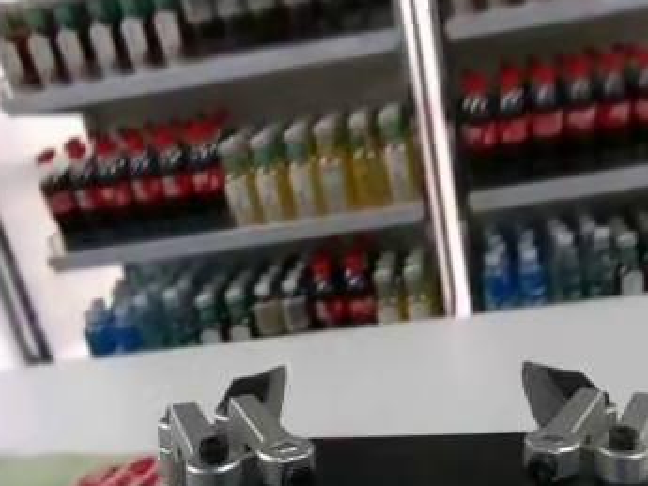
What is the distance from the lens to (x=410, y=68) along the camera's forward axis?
3.834 feet

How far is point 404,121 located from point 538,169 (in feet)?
1.01

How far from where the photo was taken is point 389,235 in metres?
1.56

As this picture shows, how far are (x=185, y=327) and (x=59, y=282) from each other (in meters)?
0.95

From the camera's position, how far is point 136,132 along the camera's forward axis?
155.6cm

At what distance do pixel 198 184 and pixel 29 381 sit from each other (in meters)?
0.86

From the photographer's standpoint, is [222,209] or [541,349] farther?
[222,209]

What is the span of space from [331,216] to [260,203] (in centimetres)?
16.5

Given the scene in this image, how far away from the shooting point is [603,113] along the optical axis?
121.3 cm

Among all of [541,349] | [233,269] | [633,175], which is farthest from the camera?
[233,269]

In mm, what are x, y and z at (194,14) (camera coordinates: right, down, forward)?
(-260, -472, 1359)

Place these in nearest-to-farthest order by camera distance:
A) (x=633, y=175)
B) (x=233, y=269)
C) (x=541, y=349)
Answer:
(x=541, y=349), (x=633, y=175), (x=233, y=269)

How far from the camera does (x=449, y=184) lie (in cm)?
120.5

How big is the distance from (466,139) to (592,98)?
0.902 ft

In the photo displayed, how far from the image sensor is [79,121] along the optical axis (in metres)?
1.82

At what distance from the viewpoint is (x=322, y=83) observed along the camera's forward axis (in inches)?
62.57

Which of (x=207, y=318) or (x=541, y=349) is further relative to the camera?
(x=207, y=318)

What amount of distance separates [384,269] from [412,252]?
0.343 feet

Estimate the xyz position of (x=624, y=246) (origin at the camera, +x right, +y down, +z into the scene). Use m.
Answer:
(0.644, 0.006, 1.241)

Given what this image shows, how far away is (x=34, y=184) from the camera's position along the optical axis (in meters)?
2.19

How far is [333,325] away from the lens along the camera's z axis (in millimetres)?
1436

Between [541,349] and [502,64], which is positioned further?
[502,64]

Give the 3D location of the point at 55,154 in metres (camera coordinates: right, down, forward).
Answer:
(-0.596, -0.195, 1.509)
